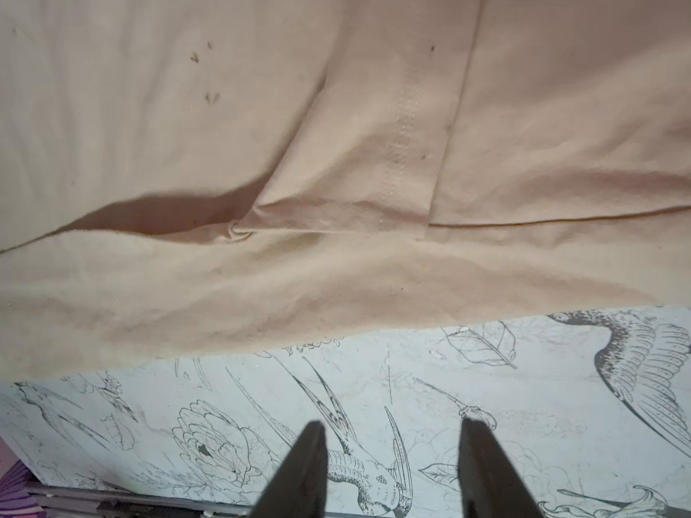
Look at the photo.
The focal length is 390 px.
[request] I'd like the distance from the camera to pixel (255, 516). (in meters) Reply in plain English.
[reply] The camera's distance to pixel (255, 516) comes out to 0.073 meters.
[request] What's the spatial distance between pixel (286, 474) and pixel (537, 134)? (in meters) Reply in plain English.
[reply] The distance of pixel (286, 474) from pixel (537, 134) is about 0.139 meters.
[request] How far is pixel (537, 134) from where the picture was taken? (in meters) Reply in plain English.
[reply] Looking through the camera, pixel (537, 134) is about 0.147 meters away.
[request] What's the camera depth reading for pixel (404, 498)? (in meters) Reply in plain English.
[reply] The range from the camera to pixel (404, 498) is 0.314 meters.
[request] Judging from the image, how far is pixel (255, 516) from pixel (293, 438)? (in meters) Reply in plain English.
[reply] Pixel (255, 516) and pixel (293, 438) sit about 0.280 meters from each other.
